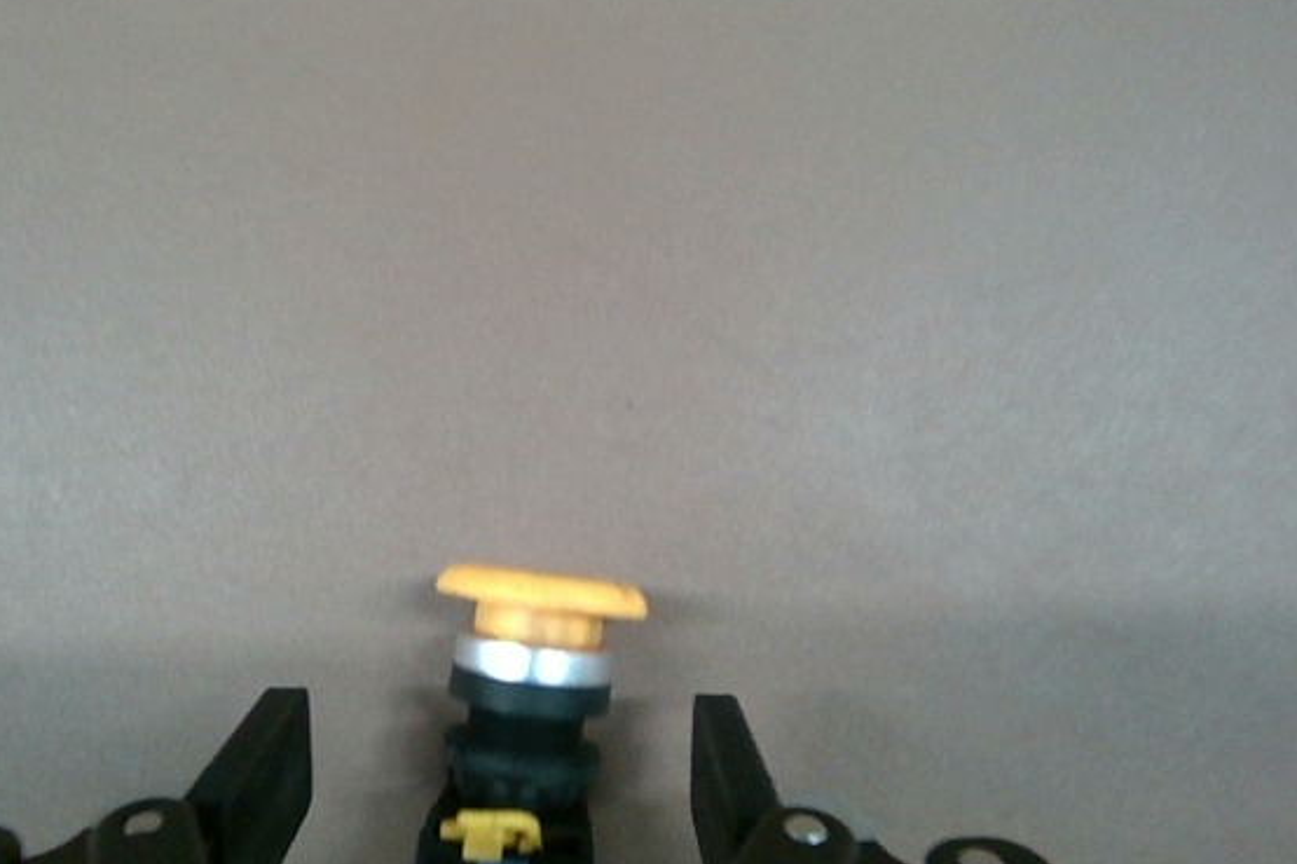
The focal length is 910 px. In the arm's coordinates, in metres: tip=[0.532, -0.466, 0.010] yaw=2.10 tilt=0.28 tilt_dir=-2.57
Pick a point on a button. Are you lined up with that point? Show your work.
Button: at (516, 792)
Spot straight below the gripper: (500, 767)
Offset right in the picture ≈ 0.003 m
Offset up in the picture ≈ -0.002 m
Picture right, in the arm's axes = (cos(yaw), sin(yaw)) = (cos(2.10), sin(2.10)) = (-0.505, 0.863)
Picture up, in the arm's axes = (-sin(yaw), cos(yaw)) = (-0.863, -0.505)
Move = offset right * picture right + offset up * picture up = 0.003 * (-0.505, 0.863) + (-0.002) * (-0.863, -0.505) = (0.000, 0.004) m
New position = tip + move = (0.532, -0.466) + (0.000, 0.004) = (0.532, -0.462) m
Distance to move = sqrt(0.000^2 + 0.004^2) = 0.004 m
Lined up (within 0.02 m)? 0.004 < 0.02, so yes
